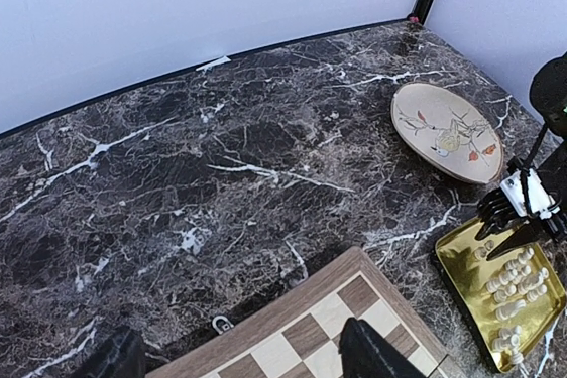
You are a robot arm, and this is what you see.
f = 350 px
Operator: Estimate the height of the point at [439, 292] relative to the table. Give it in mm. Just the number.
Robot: 0
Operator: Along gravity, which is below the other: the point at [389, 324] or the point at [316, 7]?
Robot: point at [389, 324]
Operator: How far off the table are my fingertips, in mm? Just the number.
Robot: 205
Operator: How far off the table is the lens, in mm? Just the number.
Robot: 310
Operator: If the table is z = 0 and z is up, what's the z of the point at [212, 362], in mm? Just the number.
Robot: 25
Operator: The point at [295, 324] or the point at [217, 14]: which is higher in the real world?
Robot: point at [217, 14]
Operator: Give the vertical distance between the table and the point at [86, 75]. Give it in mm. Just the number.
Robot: 29
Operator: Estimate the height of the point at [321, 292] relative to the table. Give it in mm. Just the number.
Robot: 25
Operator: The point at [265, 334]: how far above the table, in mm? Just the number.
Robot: 25
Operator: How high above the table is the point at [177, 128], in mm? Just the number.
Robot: 0
